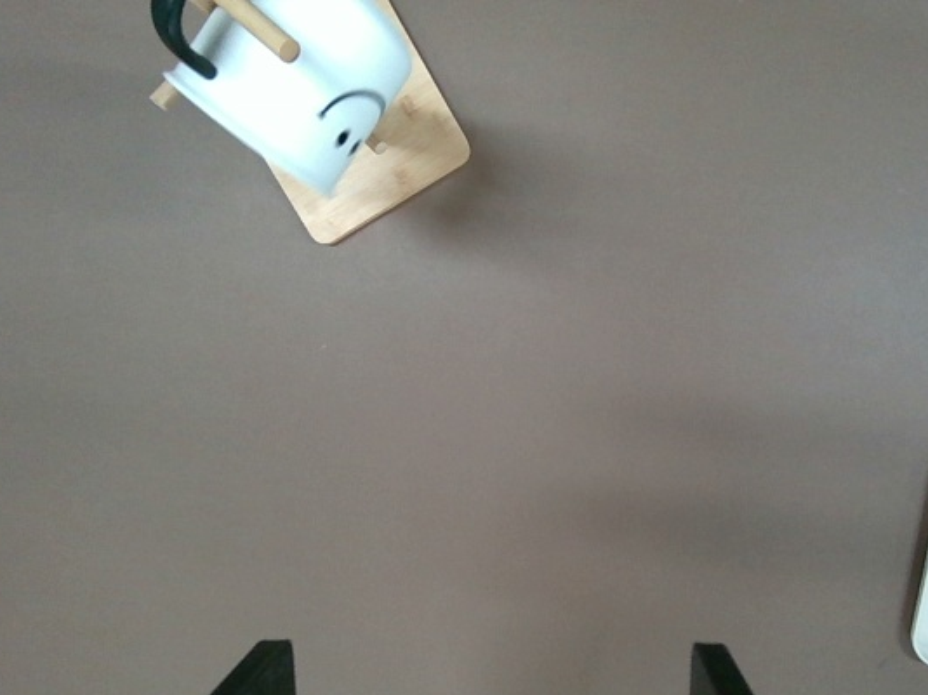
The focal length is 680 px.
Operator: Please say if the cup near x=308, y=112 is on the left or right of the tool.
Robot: left
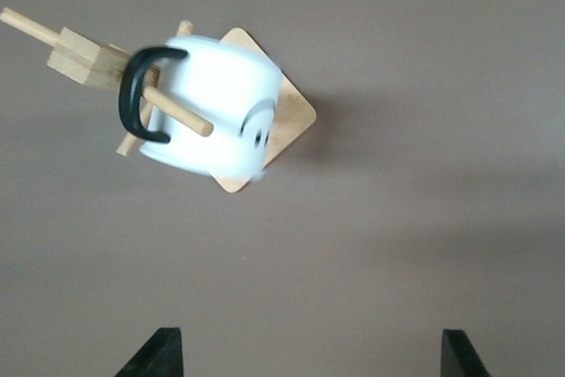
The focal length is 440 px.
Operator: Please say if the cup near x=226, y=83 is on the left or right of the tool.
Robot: left
